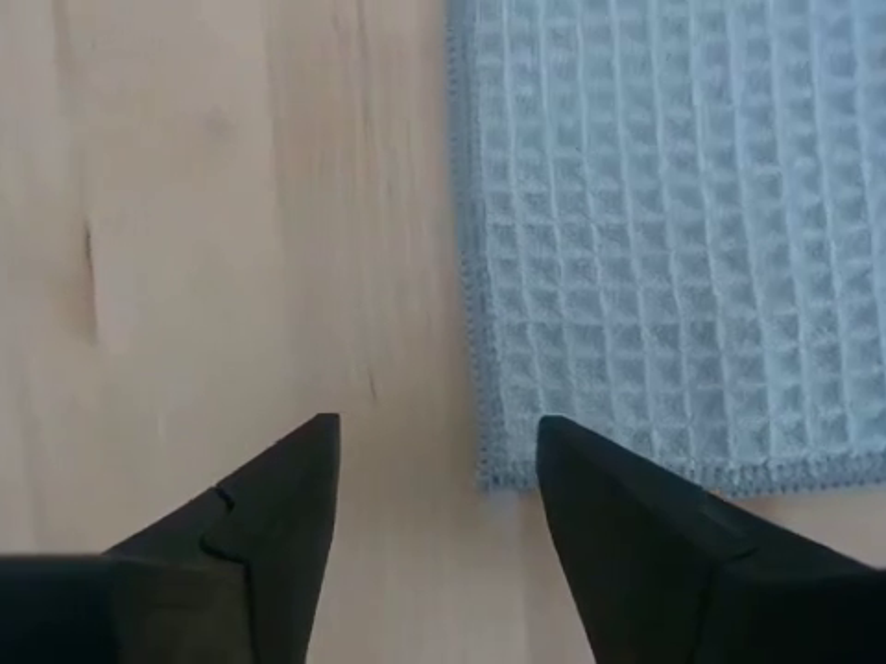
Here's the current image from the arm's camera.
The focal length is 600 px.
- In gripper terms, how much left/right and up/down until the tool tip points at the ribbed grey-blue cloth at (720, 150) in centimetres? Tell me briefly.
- It needs 5.4 centimeters to the right and 4.9 centimeters up.
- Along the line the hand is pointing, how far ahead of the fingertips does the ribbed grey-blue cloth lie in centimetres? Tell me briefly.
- Approx. 2.8 centimeters.
